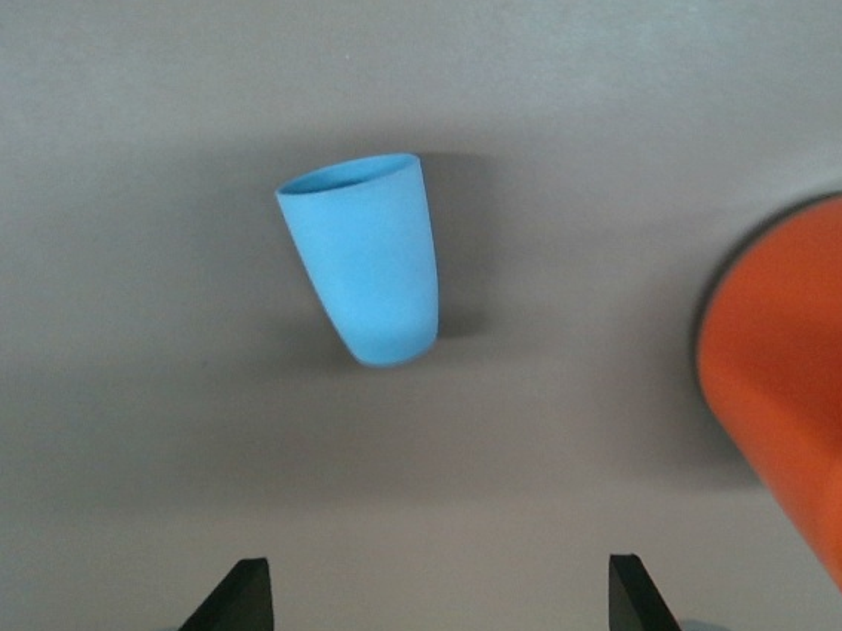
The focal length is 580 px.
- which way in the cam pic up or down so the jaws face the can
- up
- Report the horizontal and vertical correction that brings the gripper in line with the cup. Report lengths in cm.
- 4.8 cm to the left, then 9.6 cm up
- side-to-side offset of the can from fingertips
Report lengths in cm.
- 15.3 cm to the right
